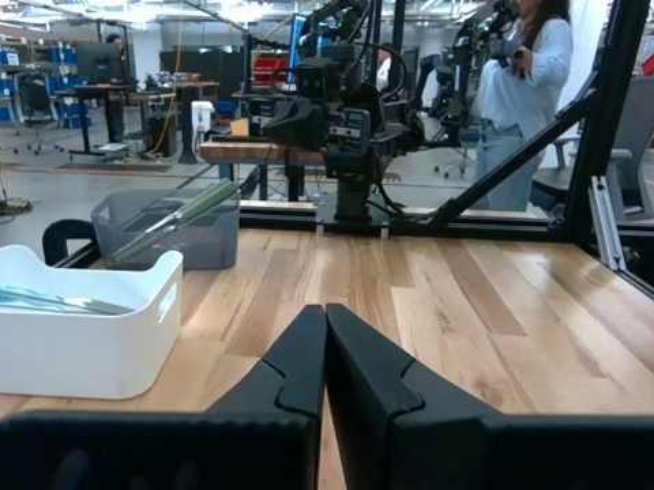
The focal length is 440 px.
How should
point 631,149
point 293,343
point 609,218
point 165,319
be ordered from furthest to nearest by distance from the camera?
point 631,149 → point 609,218 → point 165,319 → point 293,343

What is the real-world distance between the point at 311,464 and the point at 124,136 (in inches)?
209.59

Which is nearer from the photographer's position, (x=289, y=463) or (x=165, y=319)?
(x=289, y=463)

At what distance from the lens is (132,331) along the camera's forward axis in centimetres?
32.3

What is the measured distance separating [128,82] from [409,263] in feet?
14.969

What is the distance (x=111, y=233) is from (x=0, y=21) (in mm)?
4836

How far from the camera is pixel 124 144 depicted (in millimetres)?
4691

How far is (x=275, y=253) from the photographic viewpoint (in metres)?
0.655

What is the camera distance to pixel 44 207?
134.08 inches

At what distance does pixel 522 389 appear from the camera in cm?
38.6

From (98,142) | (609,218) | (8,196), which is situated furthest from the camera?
(98,142)

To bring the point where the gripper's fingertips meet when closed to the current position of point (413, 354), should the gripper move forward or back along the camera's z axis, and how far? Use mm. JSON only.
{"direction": "forward", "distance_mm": 319}

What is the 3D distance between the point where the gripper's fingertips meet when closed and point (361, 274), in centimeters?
49.0

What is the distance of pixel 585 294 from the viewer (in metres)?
0.568

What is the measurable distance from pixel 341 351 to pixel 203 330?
39.4 centimetres

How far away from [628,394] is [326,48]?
1.706 ft

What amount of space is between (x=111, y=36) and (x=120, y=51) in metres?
0.169

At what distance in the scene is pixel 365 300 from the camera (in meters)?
0.529

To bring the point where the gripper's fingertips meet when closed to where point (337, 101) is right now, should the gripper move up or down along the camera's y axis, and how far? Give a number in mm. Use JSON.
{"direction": "up", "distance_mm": 215}

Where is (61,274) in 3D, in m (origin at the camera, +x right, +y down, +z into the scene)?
(-0.275, 0.030, 0.434)

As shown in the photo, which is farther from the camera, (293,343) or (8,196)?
(8,196)

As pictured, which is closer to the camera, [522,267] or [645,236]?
[522,267]

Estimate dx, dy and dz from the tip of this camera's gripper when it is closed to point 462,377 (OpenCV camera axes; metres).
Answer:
(0.118, 0.097, 0.288)

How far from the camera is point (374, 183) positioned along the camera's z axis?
2.394ft

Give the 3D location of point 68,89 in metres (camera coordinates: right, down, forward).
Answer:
(-2.642, -1.599, 4.289)

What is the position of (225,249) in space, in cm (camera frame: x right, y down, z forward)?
(-13.9, 0.7, 59.2)

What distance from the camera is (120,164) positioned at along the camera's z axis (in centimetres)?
497.2
